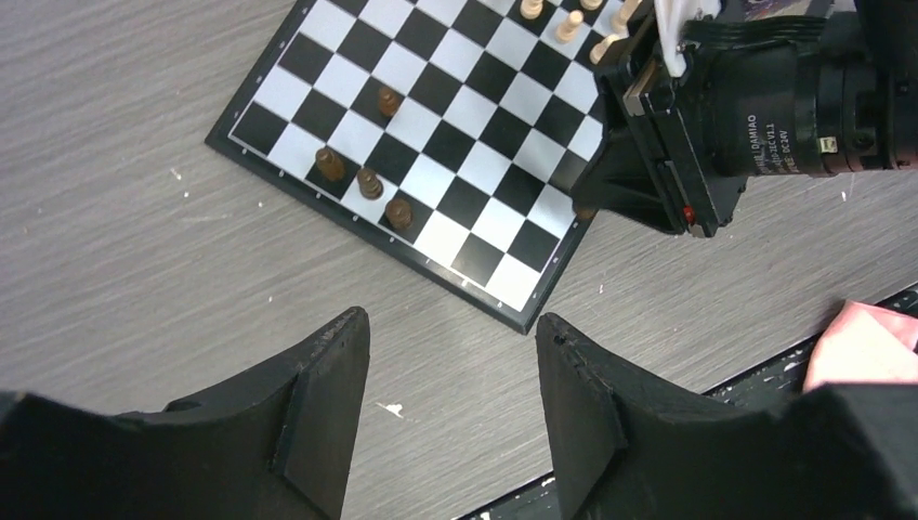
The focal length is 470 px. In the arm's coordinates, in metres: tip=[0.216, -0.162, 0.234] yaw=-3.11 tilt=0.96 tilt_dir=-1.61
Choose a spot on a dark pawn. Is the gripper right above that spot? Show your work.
Dark pawn: pixel (329, 163)
Going straight down, the gripper lands at: (427, 309)
Error right in the image ~ -0.068 m
Error up in the image ~ 0.099 m
Image right, in the arm's axes = (cos(yaw), sin(yaw)) = (cos(-3.11), sin(-3.11)) = (-1.000, -0.032)
Image up, in the arm's axes = (-sin(yaw), cos(yaw)) = (0.032, -1.000)
Move = error right * image right + error up * image up = -0.068 * (-1.000, -0.032) + 0.099 * (0.032, -1.000) = (0.071, -0.097) m
New position = tip + move = (0.216, -0.162) + (0.071, -0.097) = (0.287, -0.259) m
Distance to move = sqrt(0.071**2 + (-0.097)**2) = 0.120 m
Lined up (within 0.02 m)? 0.120 >= 0.02, so no
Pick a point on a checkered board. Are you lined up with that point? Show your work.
Checkered board: pixel (488, 140)
Going straight down, the gripper lands at: (427, 309)
Error right in the image ~ 0.046 m
Error up in the image ~ 0.130 m
Image right, in the arm's axes = (cos(yaw), sin(yaw)) = (cos(-3.11), sin(-3.11)) = (-1.000, -0.032)
Image up, in the arm's axes = (-sin(yaw), cos(yaw)) = (0.032, -1.000)
Move = error right * image right + error up * image up = 0.046 * (-1.000, -0.032) + 0.130 * (0.032, -1.000) = (-0.042, -0.131) m
New position = tip + move = (0.216, -0.162) + (-0.042, -0.131) = (0.174, -0.293) m
Distance to move = sqrt((-0.042)**2 + (-0.131)**2) = 0.138 m
Lined up (within 0.02 m)? 0.138 >= 0.02, so no
